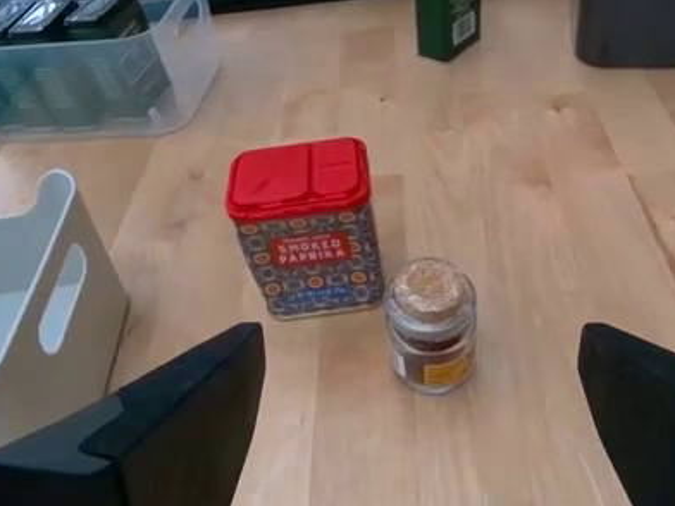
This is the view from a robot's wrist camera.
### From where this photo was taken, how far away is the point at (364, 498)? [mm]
231 mm.

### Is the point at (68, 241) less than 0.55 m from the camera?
yes

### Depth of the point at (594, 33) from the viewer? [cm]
Its depth is about 40.5 cm.

